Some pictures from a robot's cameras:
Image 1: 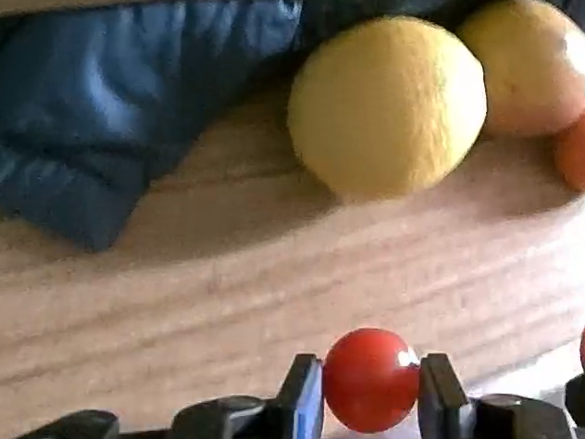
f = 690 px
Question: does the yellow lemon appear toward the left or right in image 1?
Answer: Right

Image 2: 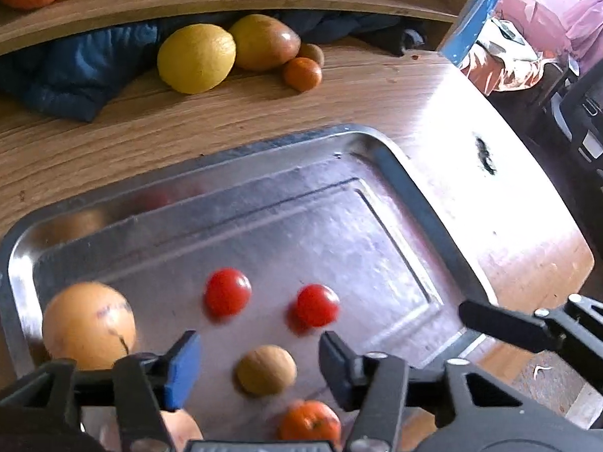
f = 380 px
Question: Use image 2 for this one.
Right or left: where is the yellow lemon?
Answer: Left

